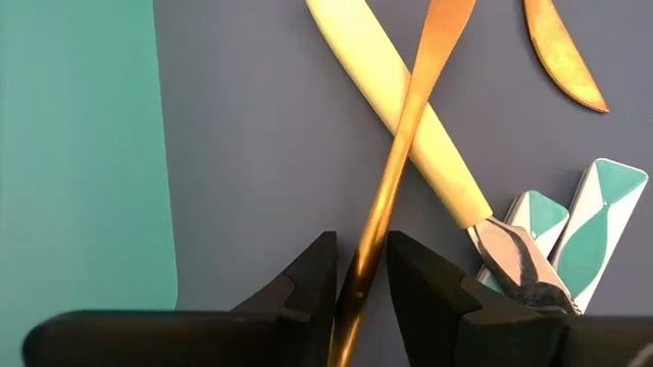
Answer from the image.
What's the range from the camera to the point at 159,125, in cm?
From the lens, the point at 159,125 is about 12.0 cm away.
How far is the point at 320,144 from where the picture was taken, in cm?
The estimated depth of the point at 320,144 from the camera is 11.9 cm.
Distance from camera: which is greater, the point at 406,256 or the point at 121,92?
As for the point at 406,256 and the point at 121,92, the farther away is the point at 121,92.
From the camera, how far is the point at 92,29, in cm?
The distance from the camera to the point at 92,29 comes out to 12.7 cm.
